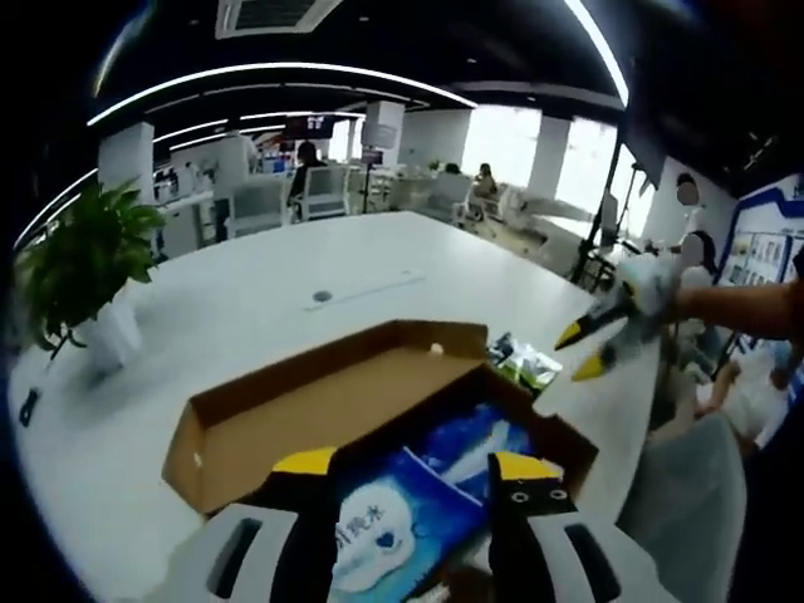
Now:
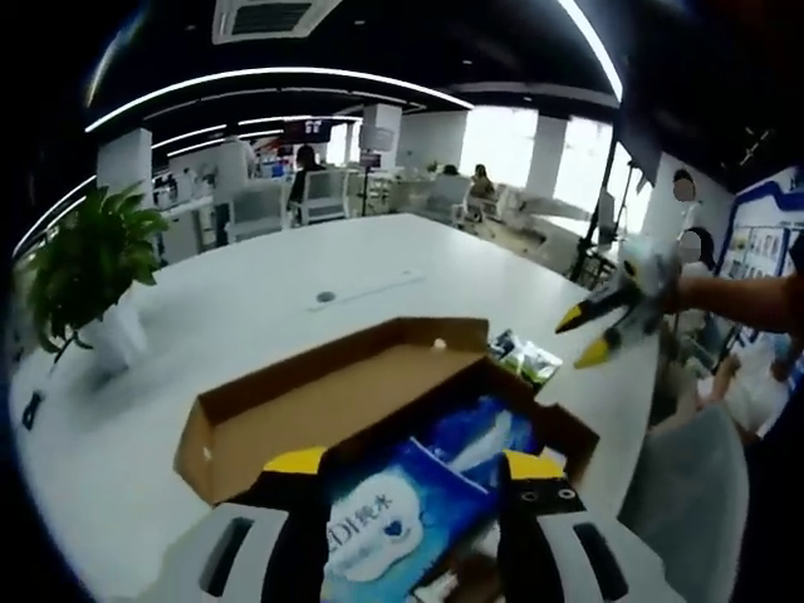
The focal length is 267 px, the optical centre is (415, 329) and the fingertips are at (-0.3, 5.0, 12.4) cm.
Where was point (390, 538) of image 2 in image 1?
[382, 549]
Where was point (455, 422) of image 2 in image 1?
[451, 431]
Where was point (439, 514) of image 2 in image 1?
[431, 526]
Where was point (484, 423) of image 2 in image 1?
[480, 433]
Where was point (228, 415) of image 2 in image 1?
[220, 418]
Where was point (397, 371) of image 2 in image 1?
[393, 376]
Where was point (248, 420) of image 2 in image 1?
[241, 423]
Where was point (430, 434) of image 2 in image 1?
[425, 443]
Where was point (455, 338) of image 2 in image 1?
[453, 343]
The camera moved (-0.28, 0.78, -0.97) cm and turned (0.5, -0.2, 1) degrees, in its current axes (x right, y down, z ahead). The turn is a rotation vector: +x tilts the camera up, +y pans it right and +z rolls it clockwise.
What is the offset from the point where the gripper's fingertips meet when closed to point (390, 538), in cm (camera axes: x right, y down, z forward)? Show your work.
In image 1: (382, 549)
Lens distortion: too large to triangulate
Estimated depth: about 16.0 cm
Right of the camera: about -1.9 cm
Down from the camera: about 16.3 cm
Offset = (right, down, depth) - fingertips = (-1.9, 16.3, 16.0) - (-0.3, 5.0, 12.4) = (-1.6, 11.3, 3.6) cm
Between the fingers? no
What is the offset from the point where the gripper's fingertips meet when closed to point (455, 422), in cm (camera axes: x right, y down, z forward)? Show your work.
In image 1: (451, 431)
Lens distortion: too large to triangulate
Estimated depth: about 25.3 cm
Right of the camera: about 4.0 cm
Down from the camera: about 9.3 cm
Offset = (right, down, depth) - fingertips = (4.0, 9.3, 25.3) - (-0.3, 5.0, 12.4) = (4.3, 4.3, 12.9) cm
Between the fingers? no
